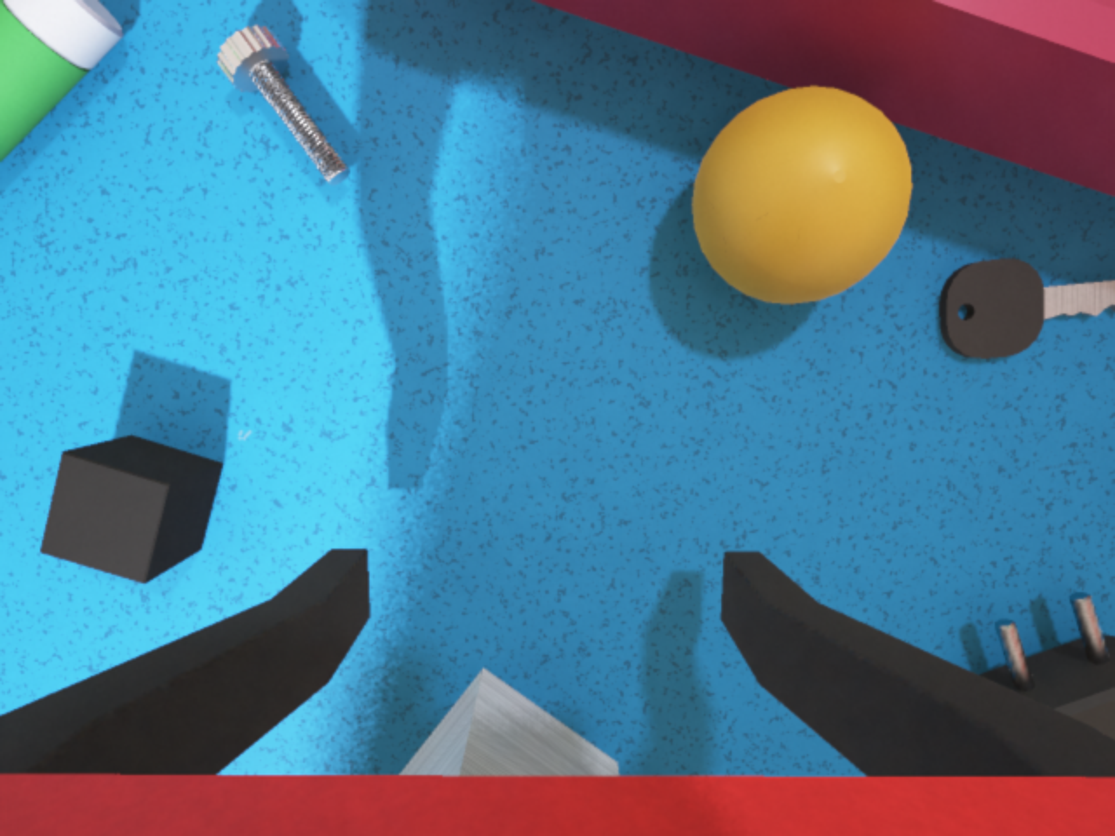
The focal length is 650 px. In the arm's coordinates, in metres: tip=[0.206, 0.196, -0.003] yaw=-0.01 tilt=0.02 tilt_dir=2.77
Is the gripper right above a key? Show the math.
Key: at (1009, 307)
Where the gripper would land: (548, 546)
Error right in the image ≈ 0.111 m
Error up in the image ≈ 0.063 m
Image right, in the arm's axes = (cos(yaw), sin(yaw)) = (cos(-0.01), sin(-0.01)) = (1.000, -0.010)
Image up, in the arm's axes = (-sin(yaw), cos(yaw)) = (0.010, 1.000)
Move = error right × image right + error up × image up = 0.111 × (1.000, -0.010) + 0.063 × (0.010, 1.000) = (0.112, 0.062) m
Goal = tip + move = (0.206, 0.196) + (0.112, 0.062) = (0.318, 0.258) m
Distance to move = √(0.112² + 0.062²) = 0.128 m
Lined up (within 0.02 m)? 0.128 ≥ 0.02, so no
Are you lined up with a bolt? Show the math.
Bolt: at (262, 70)
Where the gripper would land: (548, 546)
Error right in the image ≈ -0.064 m
Error up in the image ≈ 0.112 m
Image right, in the arm's axes = (cos(yaw), sin(yaw)) = (cos(-0.01), sin(-0.01)) = (1.000, -0.010)
Image up, in the arm's axes = (-sin(yaw), cos(yaw)) = (0.010, 1.000)
Move = error right × image right + error up × image up = -0.064 × (1.000, -0.010) + 0.112 × (0.010, 1.000) = (-0.063, 0.113) m
Goal = tip + move = (0.206, 0.196) + (-0.063, 0.113) = (0.143, 0.309) m
Distance to move = √((-0.063)² + 0.113²) = 0.129 m
Lined up (within 0.02 m)? 0.129 ≥ 0.02, so no
